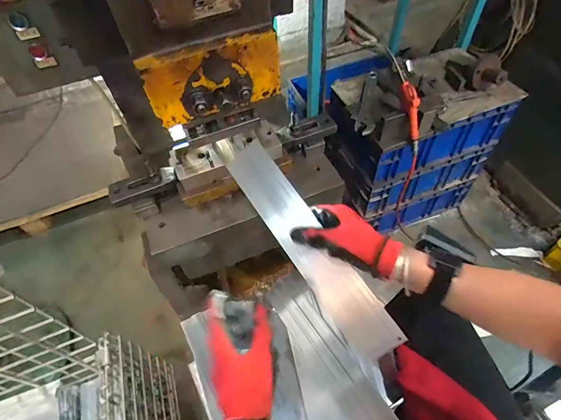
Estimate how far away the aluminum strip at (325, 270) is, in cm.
46.7
